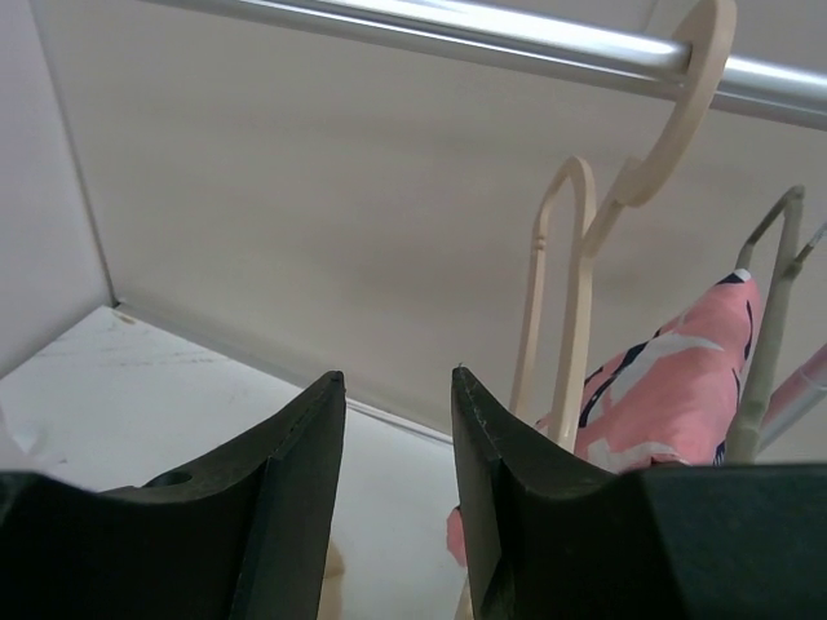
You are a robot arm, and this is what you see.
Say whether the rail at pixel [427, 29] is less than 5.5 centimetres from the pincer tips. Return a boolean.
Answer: false
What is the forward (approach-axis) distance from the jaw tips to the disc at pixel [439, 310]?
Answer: I can't find the disc in this picture.
